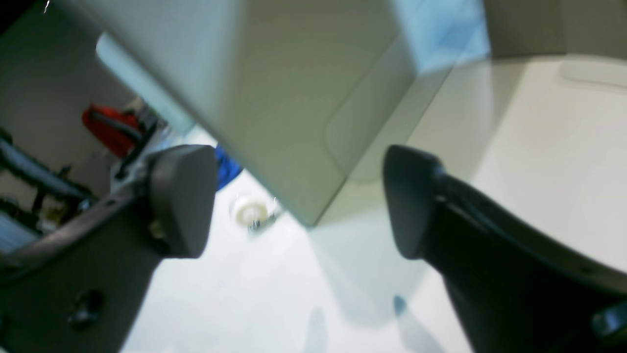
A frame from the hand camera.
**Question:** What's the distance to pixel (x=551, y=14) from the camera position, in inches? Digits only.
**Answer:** 12.2

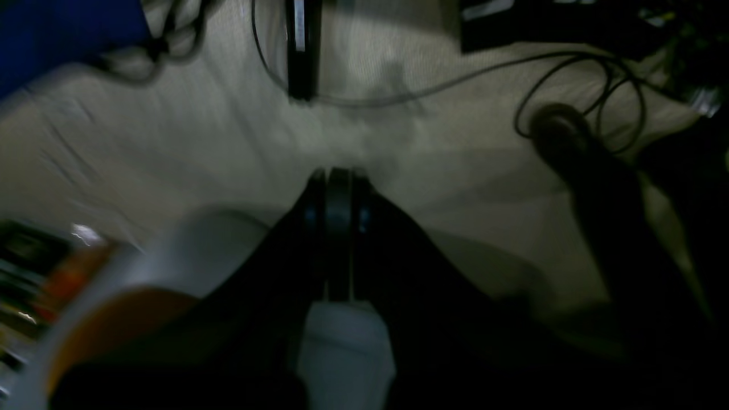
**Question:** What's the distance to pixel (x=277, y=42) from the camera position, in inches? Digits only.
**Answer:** 12.6

